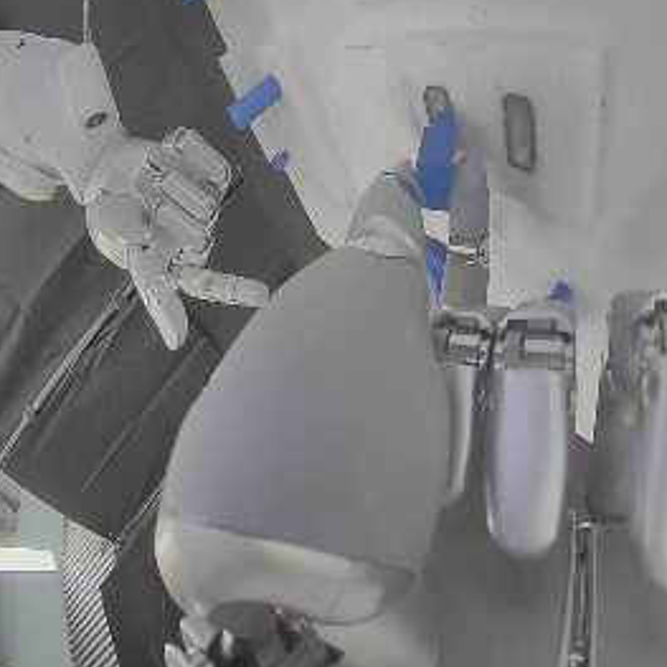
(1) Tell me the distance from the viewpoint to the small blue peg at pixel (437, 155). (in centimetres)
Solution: 10.6 cm
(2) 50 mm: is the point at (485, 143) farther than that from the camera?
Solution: Yes
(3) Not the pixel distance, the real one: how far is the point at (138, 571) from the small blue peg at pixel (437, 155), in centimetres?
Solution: 157.2 cm
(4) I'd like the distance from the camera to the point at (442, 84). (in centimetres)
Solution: 10.9 cm
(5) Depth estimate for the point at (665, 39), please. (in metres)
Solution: 0.043 m
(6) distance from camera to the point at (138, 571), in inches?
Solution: 46.2 in
